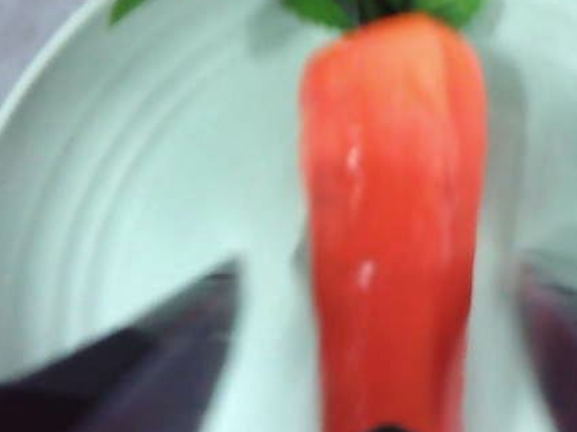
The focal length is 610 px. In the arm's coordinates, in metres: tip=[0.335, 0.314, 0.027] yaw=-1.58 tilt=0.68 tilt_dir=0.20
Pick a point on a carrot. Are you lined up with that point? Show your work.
Carrot: at (391, 95)
Going straight down, the gripper lands at: (379, 270)
Offset right in the image: about 0.007 m
Offset up in the image: about 0.028 m
Image right, in the arm's axes = (cos(yaw), sin(yaw)) = (cos(-1.58), sin(-1.58)) = (-0.009, -1.000)
Image up, in the arm's axes = (-sin(yaw), cos(yaw)) = (1.000, -0.009)
Move = offset right * image right + offset up * image up = 0.007 * (-0.009, -1.000) + 0.028 * (1.000, -0.009) = (0.028, -0.007) m
New position = tip + move = (0.335, 0.314) + (0.028, -0.007) = (0.363, 0.307) m
Length of the move = sqrt(0.028^2 + (-0.007)^2) = 0.029 m
Lined up (within 0.02 m)? 0.029 >= 0.02, so no
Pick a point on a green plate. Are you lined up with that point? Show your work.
Green plate: at (135, 161)
Going straight down, the gripper lands at: (379, 270)
Offset right in the image: about -0.068 m
Offset up in the image: about 0.030 m
Image right, in the arm's axes = (cos(yaw), sin(yaw)) = (cos(-1.58), sin(-1.58)) = (-0.009, -1.000)
Image up, in the arm's axes = (-sin(yaw), cos(yaw)) = (1.000, -0.009)
Move = offset right * image right + offset up * image up = -0.068 * (-0.009, -1.000) + 0.030 * (1.000, -0.009) = (0.031, 0.068) m
New position = tip + move = (0.335, 0.314) + (0.031, 0.068) = (0.366, 0.382) m
Length of the move = sqrt(0.031^2 + 0.068^2) = 0.075 m
Lined up (within 0.02 m)? 0.075 >= 0.02, so no
